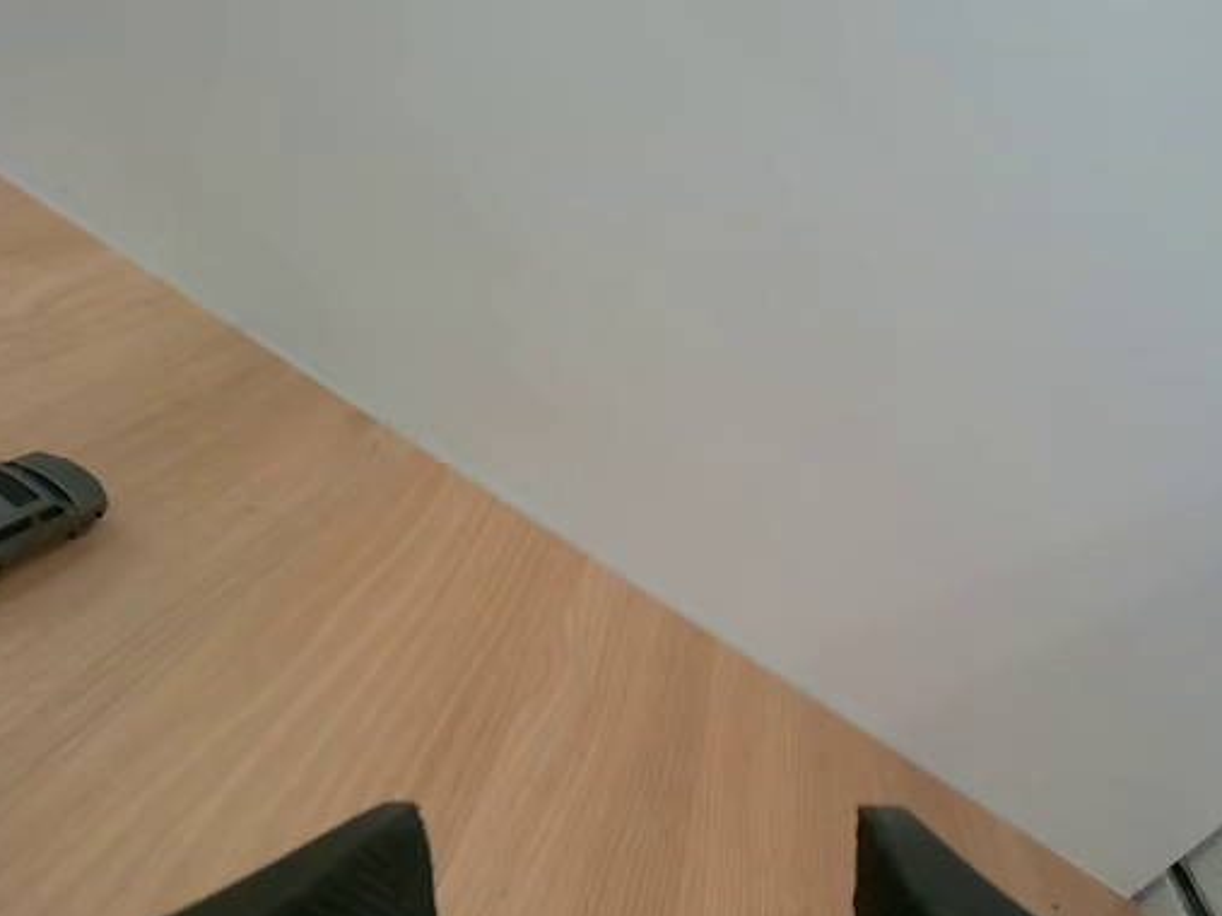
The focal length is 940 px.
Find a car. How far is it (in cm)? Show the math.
Pixel: (32, 509)
Opposite edges: (2, 460), (42, 545)
Apparent size = sqrt((42 - 2)^2 + (545 - 460)^2) = 94 px
Real size: about 2.7 cm
Distance from the camera = focal length * real size / apparent size = 940 * 2.7 / 94 = 27.0 cm
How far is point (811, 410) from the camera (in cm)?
45.8
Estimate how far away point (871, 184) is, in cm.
40.9
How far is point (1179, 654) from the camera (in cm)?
51.5
